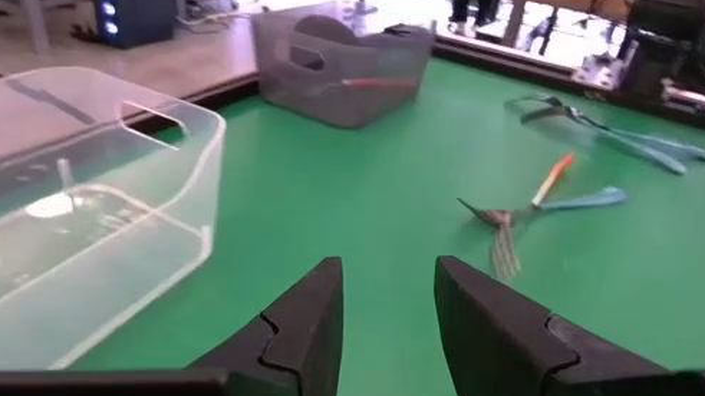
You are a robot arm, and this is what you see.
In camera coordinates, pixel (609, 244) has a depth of 341 millimetres.
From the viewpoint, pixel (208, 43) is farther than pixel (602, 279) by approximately 3019 millimetres.
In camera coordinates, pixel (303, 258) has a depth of 289 millimetres.
